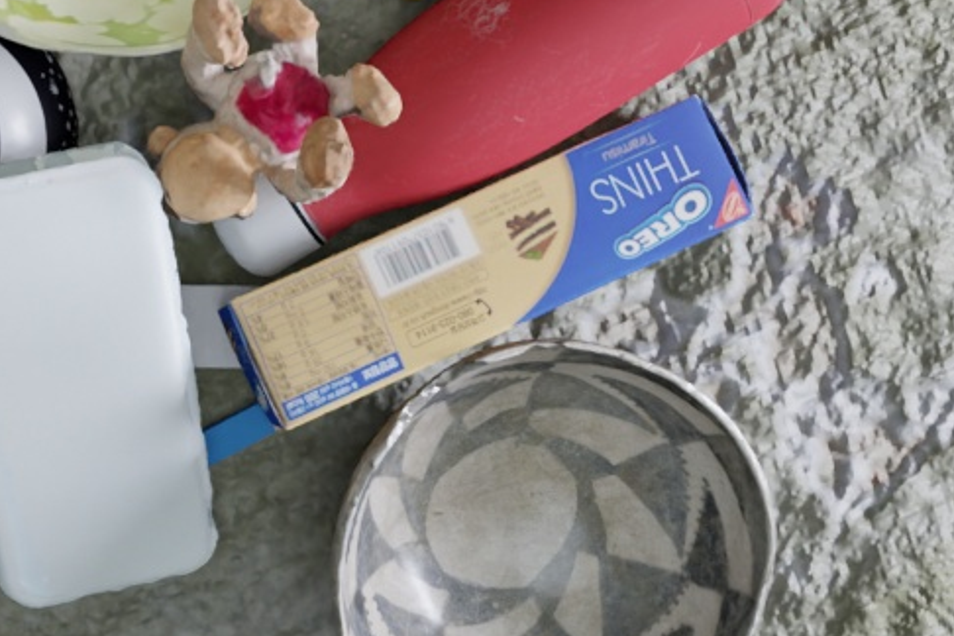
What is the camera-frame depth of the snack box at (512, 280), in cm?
71.3
